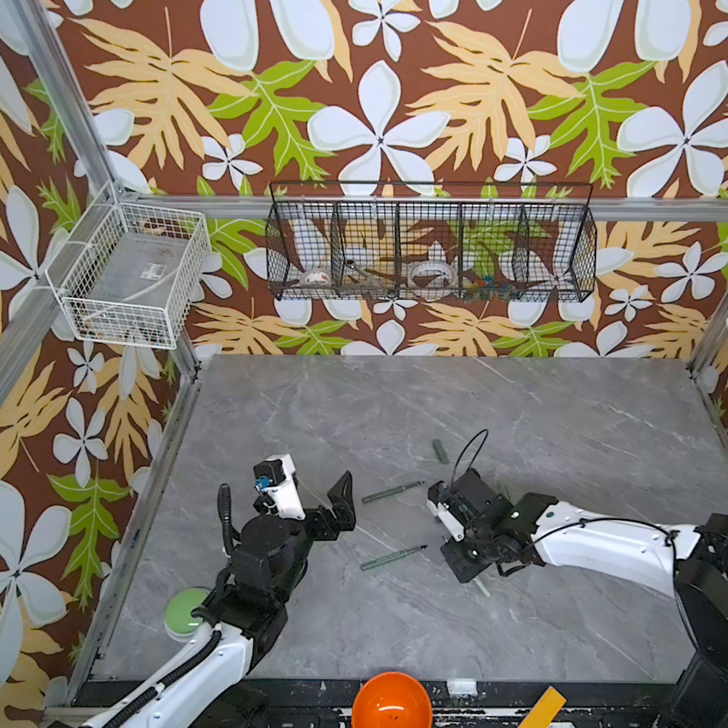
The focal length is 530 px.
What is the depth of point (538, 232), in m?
0.972
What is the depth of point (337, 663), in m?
0.827
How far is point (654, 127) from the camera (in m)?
0.857
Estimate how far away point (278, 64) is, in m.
0.787
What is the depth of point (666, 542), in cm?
51.3
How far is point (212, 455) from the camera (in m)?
1.076
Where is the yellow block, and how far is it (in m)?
(547, 710), 0.774 m
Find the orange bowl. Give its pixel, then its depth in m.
(391, 713), 0.772 m
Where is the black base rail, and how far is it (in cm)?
(307, 726), 76.5 cm
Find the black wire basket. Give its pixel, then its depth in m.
(337, 242), 0.985 m
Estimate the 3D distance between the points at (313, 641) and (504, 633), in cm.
30.6
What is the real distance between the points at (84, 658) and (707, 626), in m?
0.928
